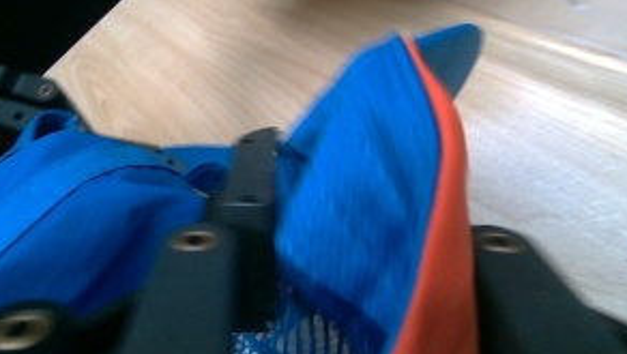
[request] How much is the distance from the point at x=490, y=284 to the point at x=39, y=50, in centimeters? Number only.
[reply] 83.4
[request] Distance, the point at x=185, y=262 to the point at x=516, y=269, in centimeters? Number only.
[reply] 4.9
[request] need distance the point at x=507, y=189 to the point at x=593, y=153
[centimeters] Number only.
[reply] 3.9
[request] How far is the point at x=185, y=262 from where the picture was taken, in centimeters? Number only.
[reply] 6.9
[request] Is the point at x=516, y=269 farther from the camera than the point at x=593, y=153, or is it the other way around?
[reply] point at x=593, y=153
